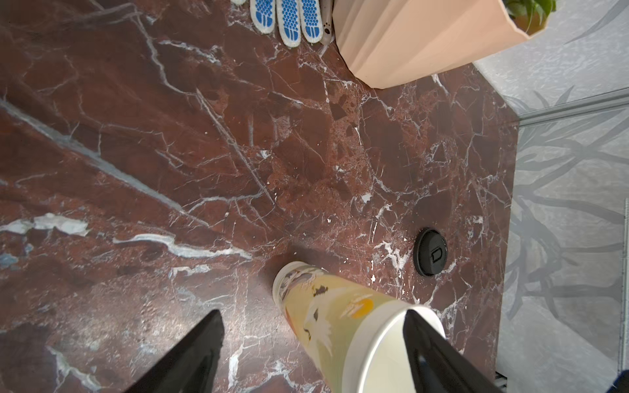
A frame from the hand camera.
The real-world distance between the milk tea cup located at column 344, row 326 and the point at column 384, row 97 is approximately 0.339 m.
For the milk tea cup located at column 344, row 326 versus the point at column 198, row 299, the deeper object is the point at column 198, row 299.
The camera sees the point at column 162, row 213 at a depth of 0.214 m.
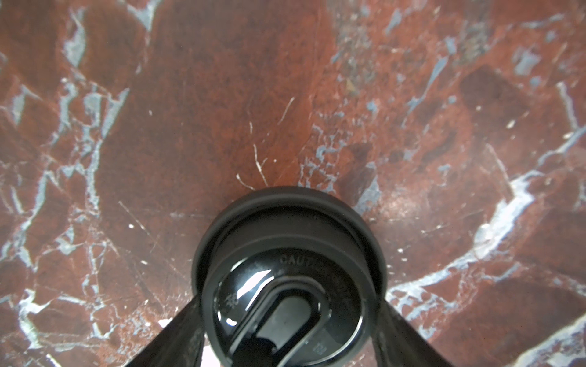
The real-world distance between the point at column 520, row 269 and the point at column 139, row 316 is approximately 0.195 m.
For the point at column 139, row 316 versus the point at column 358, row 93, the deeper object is the point at column 139, row 316.
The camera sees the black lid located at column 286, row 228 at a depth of 0.076 m.
